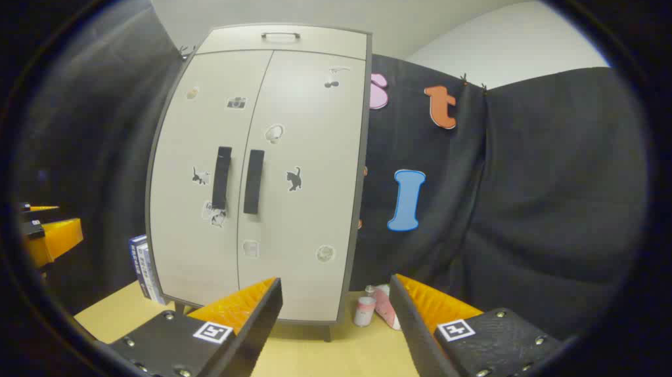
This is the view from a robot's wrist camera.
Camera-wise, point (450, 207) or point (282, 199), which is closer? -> point (282, 199)
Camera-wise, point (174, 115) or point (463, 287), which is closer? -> point (174, 115)
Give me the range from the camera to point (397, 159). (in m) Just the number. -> 0.900
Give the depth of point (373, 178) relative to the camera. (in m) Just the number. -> 0.902
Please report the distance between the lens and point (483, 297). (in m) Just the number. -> 0.715
